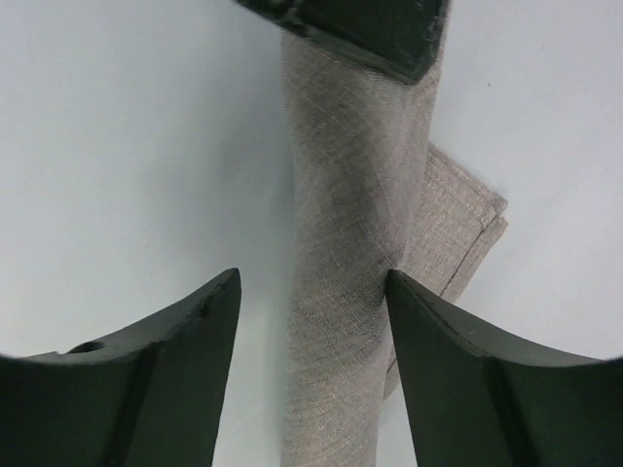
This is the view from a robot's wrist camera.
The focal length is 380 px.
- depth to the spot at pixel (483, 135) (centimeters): 20.7
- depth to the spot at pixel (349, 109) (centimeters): 13.2
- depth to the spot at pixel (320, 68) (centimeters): 12.8
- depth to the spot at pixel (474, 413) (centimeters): 7.0
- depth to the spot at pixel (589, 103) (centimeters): 21.6
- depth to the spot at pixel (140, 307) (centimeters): 18.4
